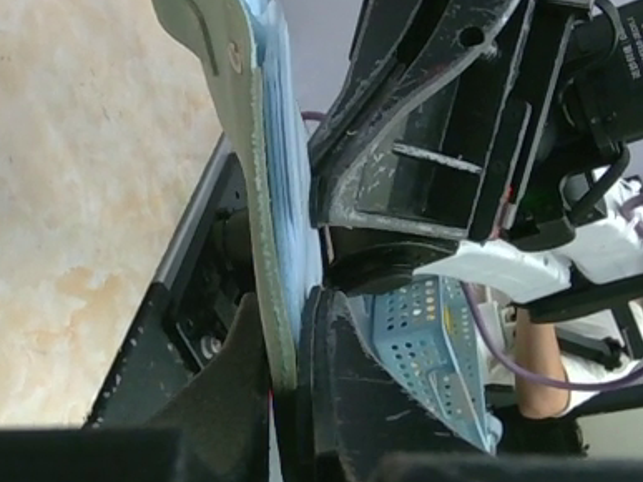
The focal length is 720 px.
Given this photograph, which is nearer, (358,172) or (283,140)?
(283,140)

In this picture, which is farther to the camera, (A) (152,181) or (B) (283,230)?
(A) (152,181)

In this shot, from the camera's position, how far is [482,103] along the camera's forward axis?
0.778 ft

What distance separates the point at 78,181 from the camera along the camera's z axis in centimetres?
35.1

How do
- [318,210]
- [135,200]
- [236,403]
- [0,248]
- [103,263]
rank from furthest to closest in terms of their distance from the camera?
[135,200]
[103,263]
[0,248]
[318,210]
[236,403]

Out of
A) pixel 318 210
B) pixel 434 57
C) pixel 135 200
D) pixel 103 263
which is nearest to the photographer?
pixel 318 210

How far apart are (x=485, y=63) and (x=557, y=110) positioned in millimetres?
98

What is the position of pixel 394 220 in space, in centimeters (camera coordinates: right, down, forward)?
(2.2, -0.6, 21.7)

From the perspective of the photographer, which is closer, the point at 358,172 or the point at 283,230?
the point at 283,230

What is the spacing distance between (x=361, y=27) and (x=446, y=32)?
29 millimetres

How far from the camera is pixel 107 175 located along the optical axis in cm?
37.7

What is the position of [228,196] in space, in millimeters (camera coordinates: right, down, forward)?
(-65, -31, 501)

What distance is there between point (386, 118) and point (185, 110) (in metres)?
0.319

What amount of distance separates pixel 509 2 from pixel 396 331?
606mm

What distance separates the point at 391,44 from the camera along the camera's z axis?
226 millimetres

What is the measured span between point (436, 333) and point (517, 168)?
561 mm

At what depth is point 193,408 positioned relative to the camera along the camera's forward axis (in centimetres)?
8.8

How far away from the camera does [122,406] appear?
0.343m

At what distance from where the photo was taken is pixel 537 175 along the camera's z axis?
14.03 inches

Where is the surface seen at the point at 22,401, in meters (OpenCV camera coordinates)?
(-0.118, 0.063, 0.281)

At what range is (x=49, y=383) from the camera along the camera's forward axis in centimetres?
29.8

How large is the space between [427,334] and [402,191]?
1.937 feet

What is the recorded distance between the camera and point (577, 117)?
0.311 metres
